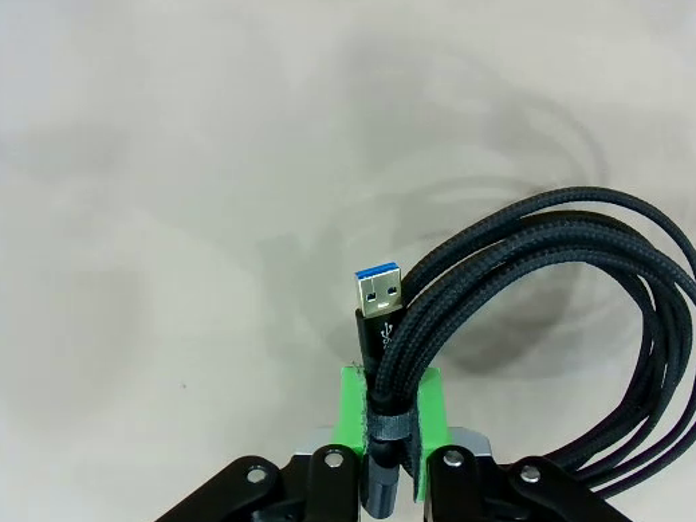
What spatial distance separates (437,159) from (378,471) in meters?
0.106

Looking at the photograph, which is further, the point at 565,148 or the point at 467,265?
the point at 565,148

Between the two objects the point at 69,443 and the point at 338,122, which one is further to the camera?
the point at 69,443

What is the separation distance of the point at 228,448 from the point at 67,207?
5.25 inches

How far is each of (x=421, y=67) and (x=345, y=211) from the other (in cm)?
5.7

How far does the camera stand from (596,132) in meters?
0.159

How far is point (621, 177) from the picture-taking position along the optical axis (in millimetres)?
164

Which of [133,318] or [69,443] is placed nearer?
[133,318]

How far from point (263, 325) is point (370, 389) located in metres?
0.069

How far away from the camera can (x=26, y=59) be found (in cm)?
14.9

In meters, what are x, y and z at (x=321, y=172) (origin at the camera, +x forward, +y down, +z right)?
(0.168, -0.031, -0.010)

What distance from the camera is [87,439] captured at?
0.723 feet

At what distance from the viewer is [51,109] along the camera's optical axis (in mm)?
158

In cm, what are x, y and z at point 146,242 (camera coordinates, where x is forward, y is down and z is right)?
(17.8, -0.8, -7.9)

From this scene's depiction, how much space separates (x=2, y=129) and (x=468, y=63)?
0.607 feet

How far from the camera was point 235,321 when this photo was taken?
19.0cm

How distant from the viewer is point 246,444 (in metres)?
0.217

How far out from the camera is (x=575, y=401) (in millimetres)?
205

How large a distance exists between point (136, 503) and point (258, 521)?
19.9cm

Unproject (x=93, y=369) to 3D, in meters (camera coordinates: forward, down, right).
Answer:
(0.202, 0.049, -0.120)

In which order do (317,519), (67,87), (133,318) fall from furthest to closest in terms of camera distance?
(133,318), (67,87), (317,519)

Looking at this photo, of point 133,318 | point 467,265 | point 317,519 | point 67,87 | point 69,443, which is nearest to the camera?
point 317,519

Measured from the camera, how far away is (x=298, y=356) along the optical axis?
0.643 ft
